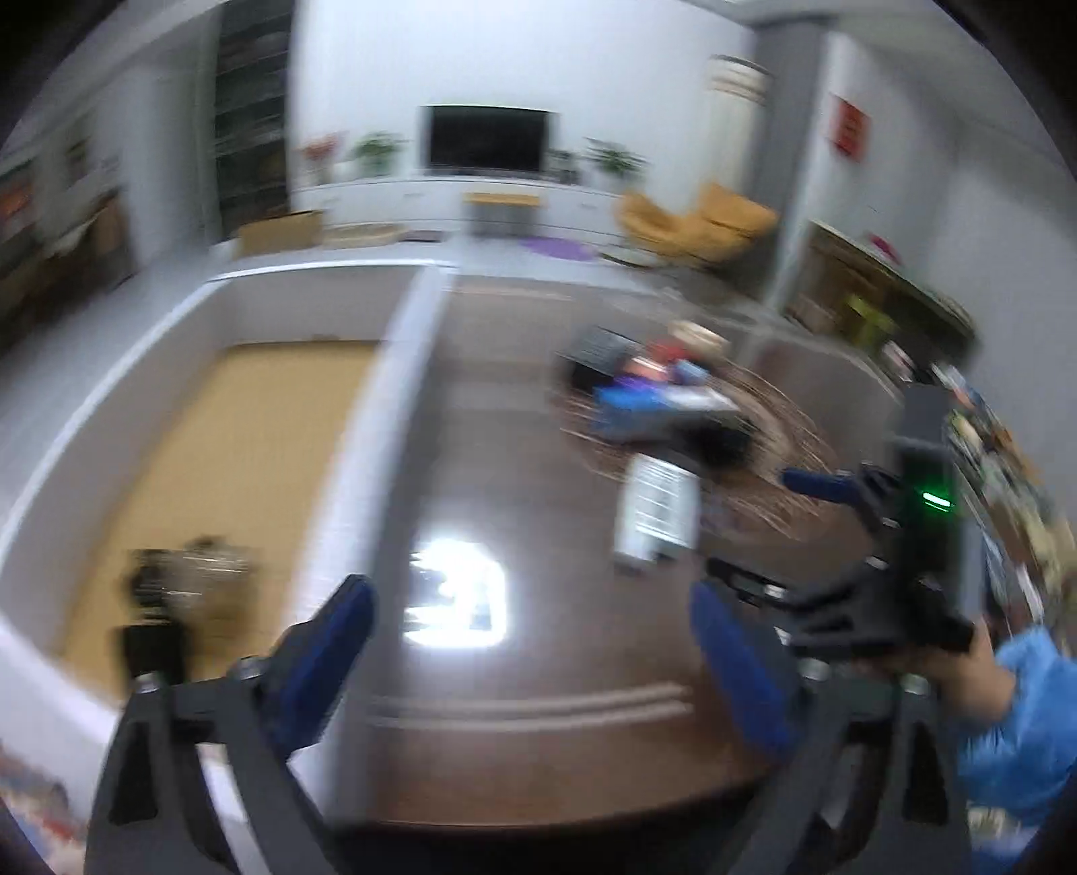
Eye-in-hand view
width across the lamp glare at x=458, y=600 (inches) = 2.4
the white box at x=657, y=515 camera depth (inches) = 11.9
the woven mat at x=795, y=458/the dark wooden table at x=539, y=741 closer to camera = dark wooden table
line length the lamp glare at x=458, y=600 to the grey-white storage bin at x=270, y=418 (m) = 0.261
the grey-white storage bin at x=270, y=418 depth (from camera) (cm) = 34.6
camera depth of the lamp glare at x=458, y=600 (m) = 0.252
